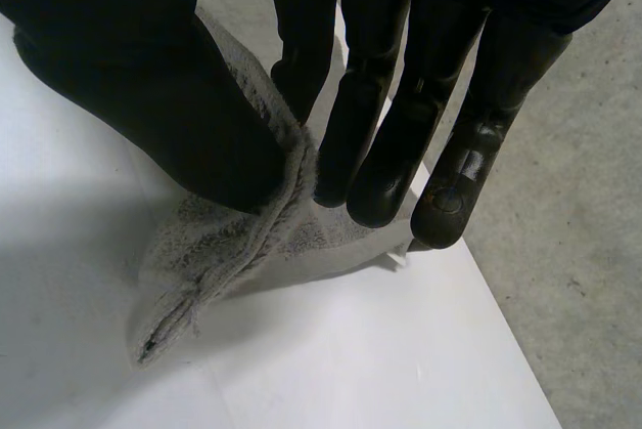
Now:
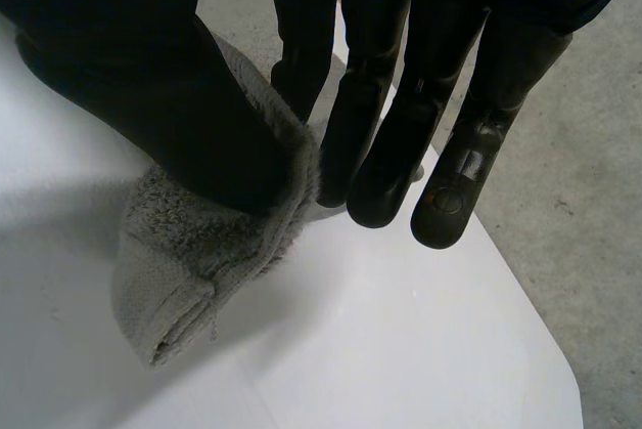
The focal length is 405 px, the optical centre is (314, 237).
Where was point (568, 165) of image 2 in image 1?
[583, 246]
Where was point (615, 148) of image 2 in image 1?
[631, 235]
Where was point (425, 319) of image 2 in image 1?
[427, 401]
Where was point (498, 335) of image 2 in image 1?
[500, 417]
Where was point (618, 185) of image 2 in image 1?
[633, 272]
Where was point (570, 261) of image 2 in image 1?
[580, 342]
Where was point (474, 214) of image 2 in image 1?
[485, 283]
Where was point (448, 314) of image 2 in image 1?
[450, 395]
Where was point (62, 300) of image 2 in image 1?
[82, 382]
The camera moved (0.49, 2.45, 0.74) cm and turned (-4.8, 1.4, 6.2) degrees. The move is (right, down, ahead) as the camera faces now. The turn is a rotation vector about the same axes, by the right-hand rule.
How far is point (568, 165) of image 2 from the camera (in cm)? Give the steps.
In image 1: (583, 246)
Lens distortion: small
Without the rotation = (583, 246) rotated by (4.8, -1.4, -6.2) degrees = (568, 184)
Parallax in y = 184 − 165 = 19 px
Pixels from centre = 184 − 237 = -53 px
Depth = (focal length × move down − pixels from centre × move ahead) / parallax = (405 × 2.45 − (-53) × 0.74) / 19 = (992.25 − (-39.22)) / 19 = 1031.47 / 19 = 54.3 cm
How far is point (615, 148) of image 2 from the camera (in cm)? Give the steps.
In image 1: (631, 235)
Lens distortion: small
Without the rotation = (631, 235) rotated by (4.8, -1.4, -6.2) degrees = (614, 168)
Parallax in y = 168 − 148 = 20 px
Pixels from centre = 168 − 237 = -69 px
Depth = (focal length × move down − pixels from centre × move ahead) / parallax = (405 × 2.45 − (-69) × 0.74) / 20 = (992.25 − (-51.06)) / 20 = 1043.31 / 20 = 52.2 cm
